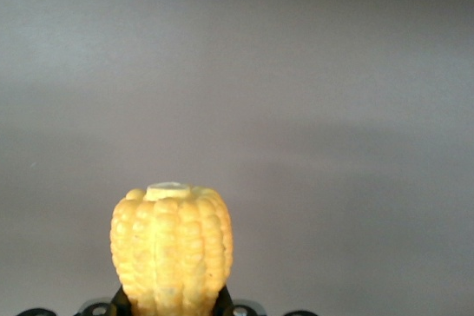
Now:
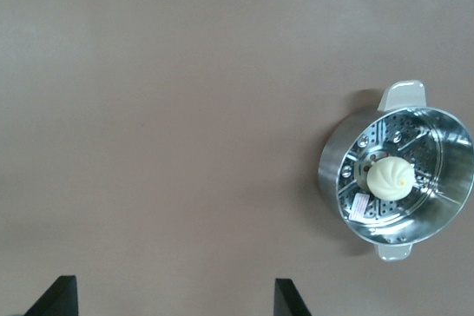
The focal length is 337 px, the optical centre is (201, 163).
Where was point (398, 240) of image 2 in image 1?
out of view
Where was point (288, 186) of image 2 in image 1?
out of view
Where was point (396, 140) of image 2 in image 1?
out of view
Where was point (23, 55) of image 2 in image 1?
[92, 176]
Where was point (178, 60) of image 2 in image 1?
[300, 235]
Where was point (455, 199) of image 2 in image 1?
out of view
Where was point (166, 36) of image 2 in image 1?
[294, 202]
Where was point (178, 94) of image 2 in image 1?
[285, 275]
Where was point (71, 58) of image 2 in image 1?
hidden
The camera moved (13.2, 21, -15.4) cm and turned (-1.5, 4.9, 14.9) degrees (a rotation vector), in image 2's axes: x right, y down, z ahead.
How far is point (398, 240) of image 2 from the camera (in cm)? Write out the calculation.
Same point in image 1: out of view, so can't triangulate
Estimated depth ≈ 58.7 cm
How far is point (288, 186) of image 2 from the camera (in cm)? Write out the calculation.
Same point in image 1: out of view, so can't triangulate
Estimated depth ≈ 61.2 cm
